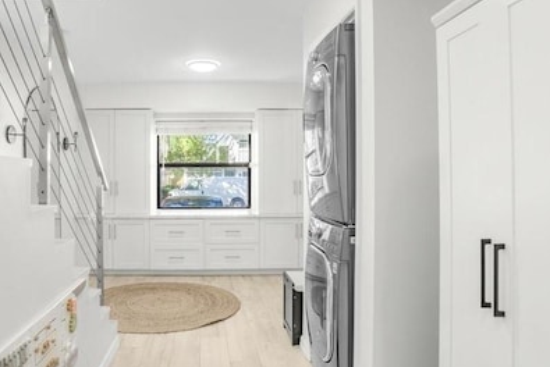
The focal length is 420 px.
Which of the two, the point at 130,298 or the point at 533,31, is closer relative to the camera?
the point at 533,31

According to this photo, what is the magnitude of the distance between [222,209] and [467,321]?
14.6 feet

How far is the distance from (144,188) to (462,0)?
4414 mm

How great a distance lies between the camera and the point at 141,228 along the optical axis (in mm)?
5043

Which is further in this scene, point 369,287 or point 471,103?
point 369,287

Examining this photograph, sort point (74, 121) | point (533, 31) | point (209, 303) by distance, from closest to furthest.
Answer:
point (533, 31), point (209, 303), point (74, 121)

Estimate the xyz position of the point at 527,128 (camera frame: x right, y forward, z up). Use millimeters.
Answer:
(600, 1136, 134)

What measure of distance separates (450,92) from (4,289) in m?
1.58

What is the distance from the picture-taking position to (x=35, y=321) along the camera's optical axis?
1.47 m

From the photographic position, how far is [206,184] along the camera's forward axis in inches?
221

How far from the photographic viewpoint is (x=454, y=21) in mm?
1420

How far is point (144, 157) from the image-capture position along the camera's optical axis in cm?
513

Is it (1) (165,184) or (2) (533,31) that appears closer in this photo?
(2) (533,31)

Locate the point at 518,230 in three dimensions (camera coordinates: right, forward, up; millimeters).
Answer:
(599, 1171, -117)

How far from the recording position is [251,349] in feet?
9.97

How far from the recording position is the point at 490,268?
1.26 metres

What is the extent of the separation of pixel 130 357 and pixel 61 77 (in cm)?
332

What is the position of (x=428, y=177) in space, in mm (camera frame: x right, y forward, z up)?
(636, 1927, 27)

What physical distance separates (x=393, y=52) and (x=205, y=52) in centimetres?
254

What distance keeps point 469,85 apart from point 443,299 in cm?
70

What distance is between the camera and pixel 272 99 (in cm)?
544

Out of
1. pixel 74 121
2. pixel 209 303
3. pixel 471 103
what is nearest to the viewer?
pixel 471 103

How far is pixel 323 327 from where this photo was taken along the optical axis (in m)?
2.34
